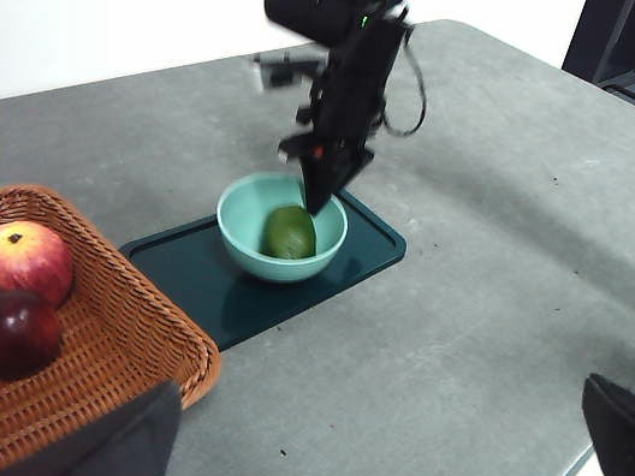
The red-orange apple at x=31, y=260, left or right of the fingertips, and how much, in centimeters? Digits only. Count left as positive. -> 27.5
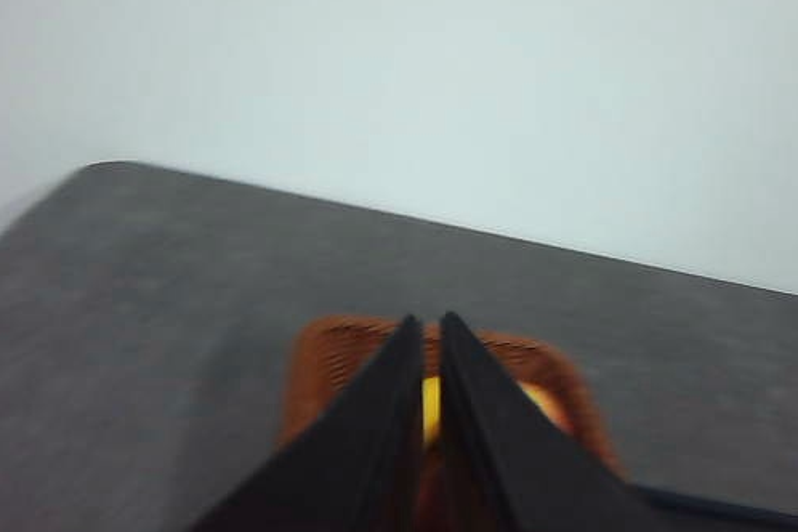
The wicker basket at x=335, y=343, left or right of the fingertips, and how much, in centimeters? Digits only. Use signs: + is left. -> 6.6
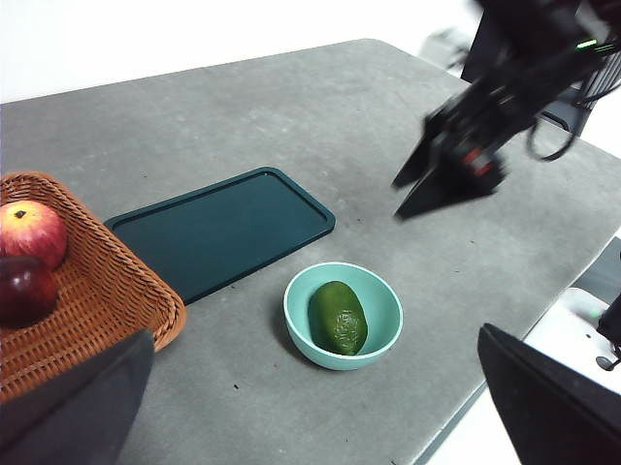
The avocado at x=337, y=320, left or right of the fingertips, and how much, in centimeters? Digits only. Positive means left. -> -1.8
